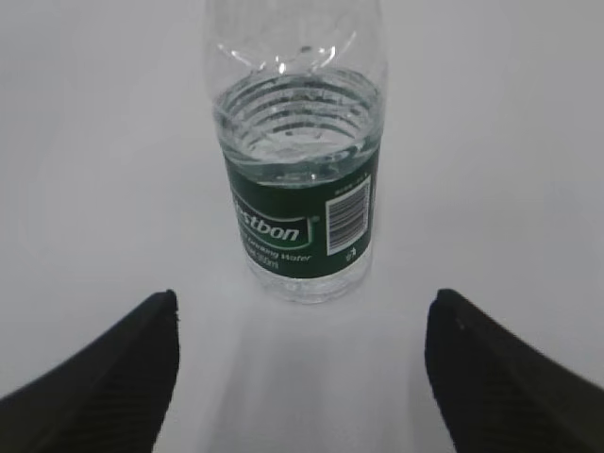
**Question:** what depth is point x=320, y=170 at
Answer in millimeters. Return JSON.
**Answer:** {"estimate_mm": 148}

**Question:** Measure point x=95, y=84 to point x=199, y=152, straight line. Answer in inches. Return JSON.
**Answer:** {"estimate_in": 5.0}

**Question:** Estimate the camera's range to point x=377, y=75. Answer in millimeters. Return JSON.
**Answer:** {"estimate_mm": 340}

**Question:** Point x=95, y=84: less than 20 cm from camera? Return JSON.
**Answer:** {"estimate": false}

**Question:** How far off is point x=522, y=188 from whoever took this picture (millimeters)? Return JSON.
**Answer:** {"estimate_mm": 250}

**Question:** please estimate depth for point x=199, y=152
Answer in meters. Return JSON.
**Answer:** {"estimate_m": 0.290}

